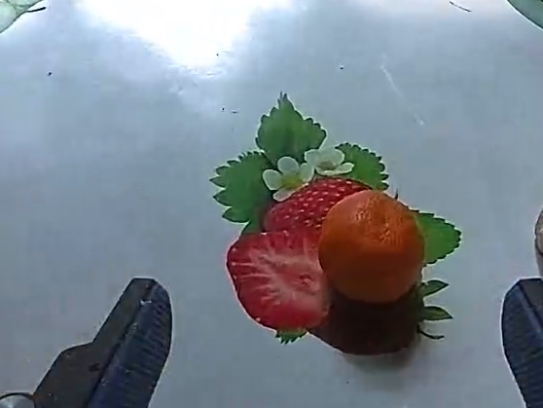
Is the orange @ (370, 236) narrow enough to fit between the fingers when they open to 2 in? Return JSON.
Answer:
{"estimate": true}
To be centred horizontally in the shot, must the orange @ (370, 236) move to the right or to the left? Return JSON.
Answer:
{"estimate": "left"}
